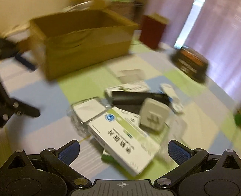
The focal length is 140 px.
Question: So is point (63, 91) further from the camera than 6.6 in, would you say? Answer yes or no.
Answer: Yes

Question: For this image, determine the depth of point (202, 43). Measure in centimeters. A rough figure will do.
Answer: 127 cm

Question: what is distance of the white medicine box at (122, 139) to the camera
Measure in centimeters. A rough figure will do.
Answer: 23 cm

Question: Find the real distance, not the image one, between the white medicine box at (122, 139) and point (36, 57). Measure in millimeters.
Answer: 374 mm

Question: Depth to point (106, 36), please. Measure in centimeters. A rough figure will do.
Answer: 40 cm

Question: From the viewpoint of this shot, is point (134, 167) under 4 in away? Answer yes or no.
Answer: No

